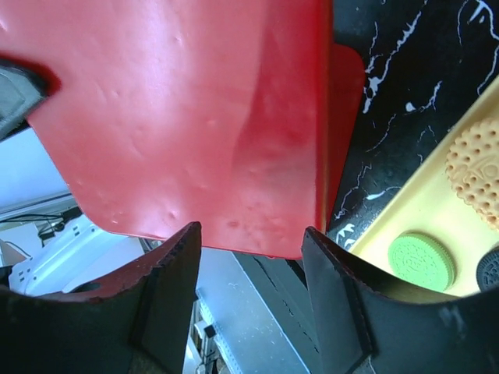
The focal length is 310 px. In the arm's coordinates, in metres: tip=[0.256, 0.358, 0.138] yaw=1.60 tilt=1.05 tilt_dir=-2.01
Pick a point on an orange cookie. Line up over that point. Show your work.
Orange cookie: pixel (472, 164)
Spot straight below the gripper: (304, 209)
Error right in the picture ≈ 0.048 m
Error up in the picture ≈ 0.028 m
Picture right, in the arm's axes = (cos(yaw), sin(yaw)) = (cos(1.60), sin(1.60)) = (-0.029, 1.000)
Picture up, in the arm's axes = (-sin(yaw), cos(yaw)) = (-1.000, -0.029)
Move = error right × picture right + error up × picture up = 0.048 × (-0.029, 1.000) + 0.028 × (-1.000, -0.029) = (-0.029, 0.047) m
Target = tip + move = (0.256, 0.358) + (-0.029, 0.047) = (0.227, 0.405) m
Distance to move = √((-0.029)² + 0.047²) = 0.055 m
Lined up already (within 0.02 m)? 0.055 ≥ 0.02, so no
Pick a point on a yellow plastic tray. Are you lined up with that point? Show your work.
Yellow plastic tray: pixel (425, 206)
Spot straight below the gripper: (304, 209)
Error right in the picture ≈ 0.022 m
Error up in the picture ≈ -0.017 m
Picture right, in the arm's axes = (cos(yaw), sin(yaw)) = (cos(1.60), sin(1.60)) = (-0.029, 1.000)
Picture up, in the arm's axes = (-sin(yaw), cos(yaw)) = (-1.000, -0.029)
Move = error right × picture right + error up × picture up = 0.022 × (-0.029, 1.000) + (-0.017) × (-1.000, -0.029) = (0.016, 0.022) m
Target = tip + move = (0.256, 0.358) + (0.016, 0.022) = (0.272, 0.380) m
Distance to move = √(0.016² + 0.022²) = 0.027 m
Lined up (within 0.02 m)? 0.027 ≥ 0.02, so no
